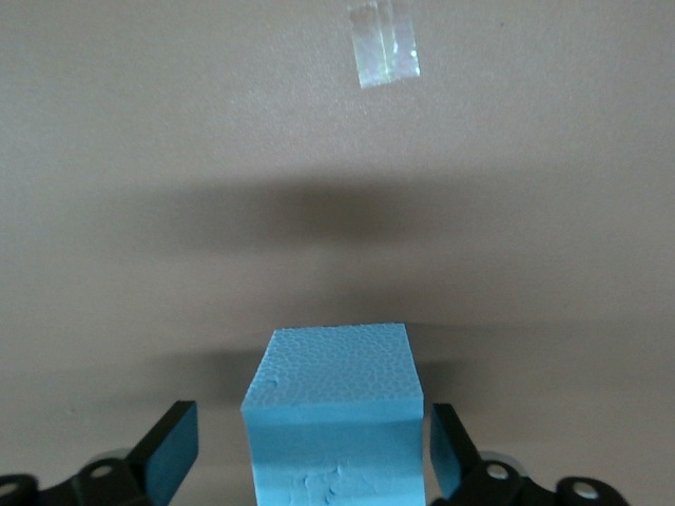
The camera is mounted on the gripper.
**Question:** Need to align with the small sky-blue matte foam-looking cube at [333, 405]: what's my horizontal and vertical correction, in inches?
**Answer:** right 0.3; up 0.8

